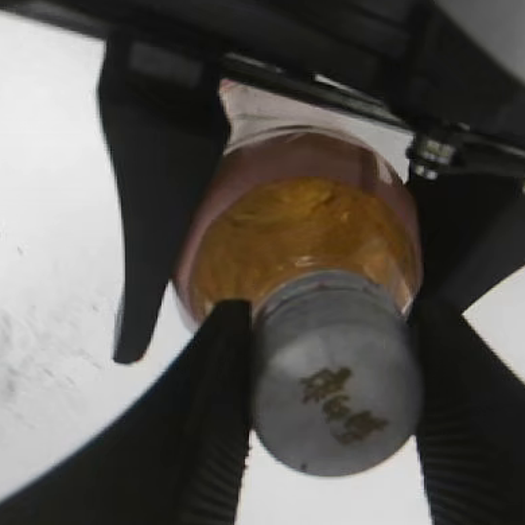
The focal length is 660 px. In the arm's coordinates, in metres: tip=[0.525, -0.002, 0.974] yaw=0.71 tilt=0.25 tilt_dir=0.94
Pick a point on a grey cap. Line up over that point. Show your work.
Grey cap: pixel (334, 389)
Going straight down, the gripper lands at: (337, 354)
Offset right in the picture ≈ -0.006 m
Offset up in the picture ≈ 0.007 m, ignoring height (the point only appears below the landing spot because of the viewpoint)
Picture right, in the arm's axes = (cos(yaw), sin(yaw)) = (cos(0.71), sin(0.71)) = (0.758, 0.652)
Picture up, in the arm's axes = (-sin(yaw), cos(yaw)) = (-0.652, 0.758)
Move = offset right · picture right + offset up · picture up = -0.006 · (0.758, 0.652) + 0.007 · (-0.652, 0.758) = (-0.009, 0.001) m
Goal = tip + move = (0.525, -0.002) + (-0.009, 0.001) = (0.516, -0.001) m
Distance to move = √((-0.009)² + 0.001²) = 0.009 m
Already lined up (within 0.02 m)? 0.009 < 0.02, so yes
